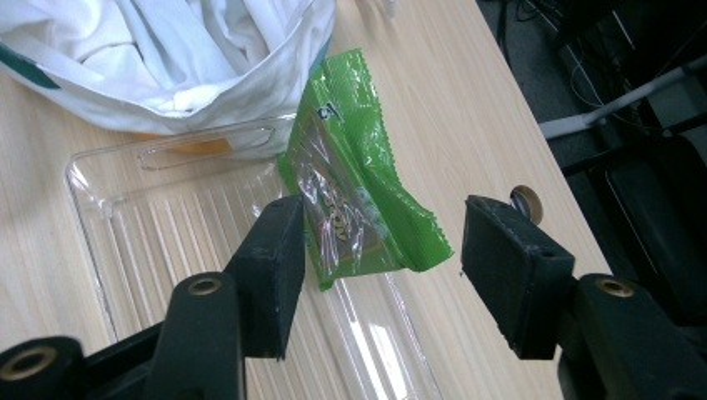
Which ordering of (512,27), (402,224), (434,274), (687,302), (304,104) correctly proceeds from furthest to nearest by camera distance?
(512,27), (687,302), (434,274), (304,104), (402,224)

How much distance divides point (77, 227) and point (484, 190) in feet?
1.189

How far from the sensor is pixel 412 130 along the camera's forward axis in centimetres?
37.8

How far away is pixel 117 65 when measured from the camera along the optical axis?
277 mm

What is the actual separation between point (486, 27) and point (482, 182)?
0.224 m

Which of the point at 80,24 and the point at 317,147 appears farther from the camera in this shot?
the point at 80,24

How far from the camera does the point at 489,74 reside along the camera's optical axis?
449 mm

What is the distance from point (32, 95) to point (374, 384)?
333 millimetres

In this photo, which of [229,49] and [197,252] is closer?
[197,252]

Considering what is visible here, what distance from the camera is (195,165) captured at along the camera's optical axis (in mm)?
286

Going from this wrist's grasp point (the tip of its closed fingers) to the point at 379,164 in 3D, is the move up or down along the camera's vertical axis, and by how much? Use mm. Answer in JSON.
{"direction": "up", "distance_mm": 24}

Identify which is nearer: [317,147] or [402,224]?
[402,224]

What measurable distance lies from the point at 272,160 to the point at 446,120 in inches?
7.89

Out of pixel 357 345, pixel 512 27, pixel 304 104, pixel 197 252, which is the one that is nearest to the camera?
pixel 304 104

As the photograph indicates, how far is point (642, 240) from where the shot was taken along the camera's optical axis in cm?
83.8

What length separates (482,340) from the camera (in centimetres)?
33.9

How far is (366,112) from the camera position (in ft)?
0.595

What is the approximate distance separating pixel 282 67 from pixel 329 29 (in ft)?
0.247

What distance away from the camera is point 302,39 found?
244 mm

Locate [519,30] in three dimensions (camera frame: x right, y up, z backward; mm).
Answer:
(697, 707, -1507)

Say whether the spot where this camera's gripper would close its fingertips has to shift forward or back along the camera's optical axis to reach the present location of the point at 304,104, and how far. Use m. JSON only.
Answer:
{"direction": "forward", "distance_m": 0.086}

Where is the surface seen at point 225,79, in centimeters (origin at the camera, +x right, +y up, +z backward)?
(-10.6, 10.1, -30.2)

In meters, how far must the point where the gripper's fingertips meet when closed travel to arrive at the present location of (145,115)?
0.162

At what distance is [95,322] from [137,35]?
214 mm

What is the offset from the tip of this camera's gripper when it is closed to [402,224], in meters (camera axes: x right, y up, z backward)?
(0.014, -0.005, -0.056)

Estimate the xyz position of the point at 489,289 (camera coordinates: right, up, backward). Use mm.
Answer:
(33, -22, -87)

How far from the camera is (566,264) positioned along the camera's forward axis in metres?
0.069
